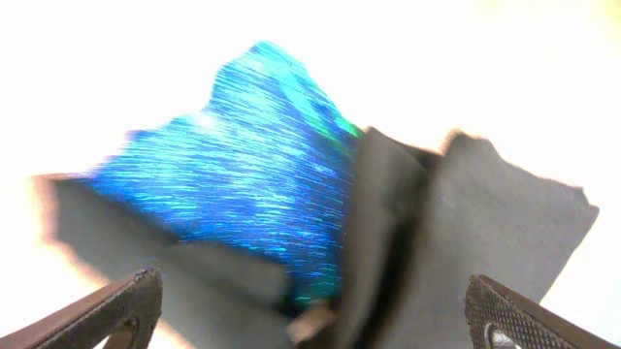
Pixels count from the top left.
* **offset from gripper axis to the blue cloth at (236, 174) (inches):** 2.5 to the left, 1.8 down
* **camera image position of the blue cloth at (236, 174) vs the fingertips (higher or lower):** higher
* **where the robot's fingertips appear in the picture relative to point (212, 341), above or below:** above
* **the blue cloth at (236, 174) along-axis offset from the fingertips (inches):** 6.6
